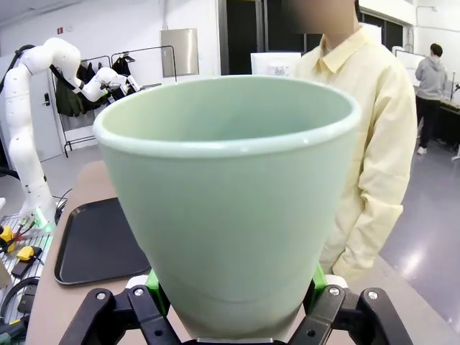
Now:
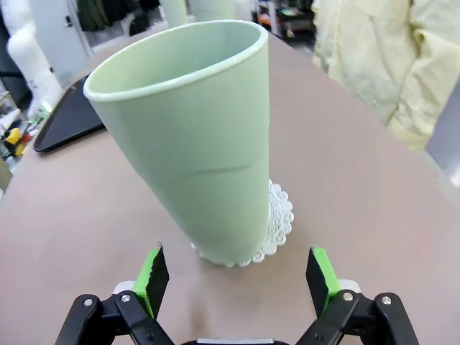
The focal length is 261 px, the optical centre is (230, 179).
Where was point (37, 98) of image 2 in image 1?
[29, 202]
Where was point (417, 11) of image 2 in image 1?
[365, 180]
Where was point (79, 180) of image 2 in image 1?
hidden
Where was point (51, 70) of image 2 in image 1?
[44, 178]
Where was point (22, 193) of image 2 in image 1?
[55, 321]
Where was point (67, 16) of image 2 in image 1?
[46, 94]
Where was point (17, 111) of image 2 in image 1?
[3, 200]
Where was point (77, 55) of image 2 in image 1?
[51, 136]
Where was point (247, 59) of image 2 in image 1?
moved
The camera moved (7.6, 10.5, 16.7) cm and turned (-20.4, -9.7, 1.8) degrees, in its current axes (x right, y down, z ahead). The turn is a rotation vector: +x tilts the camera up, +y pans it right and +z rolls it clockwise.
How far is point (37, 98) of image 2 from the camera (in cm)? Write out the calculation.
In image 1: (29, 202)
Lens distortion: too large to triangulate
Depth ~ 74.8 cm
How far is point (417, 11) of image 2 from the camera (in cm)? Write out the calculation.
In image 1: (365, 180)
Lens distortion: too large to triangulate
Depth ~ 30.8 cm
